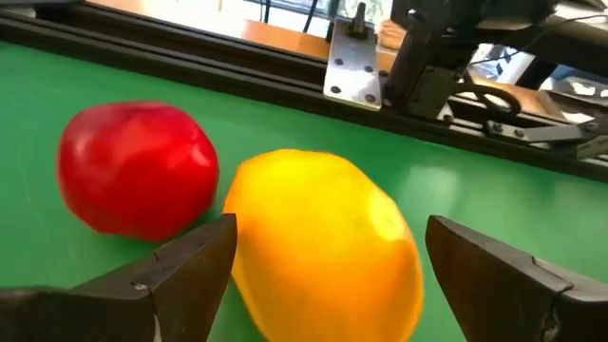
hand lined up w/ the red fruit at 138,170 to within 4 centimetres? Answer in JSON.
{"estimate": false}
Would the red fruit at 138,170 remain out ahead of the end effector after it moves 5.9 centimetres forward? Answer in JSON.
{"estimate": false}
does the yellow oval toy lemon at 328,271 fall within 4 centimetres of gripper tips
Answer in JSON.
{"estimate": true}
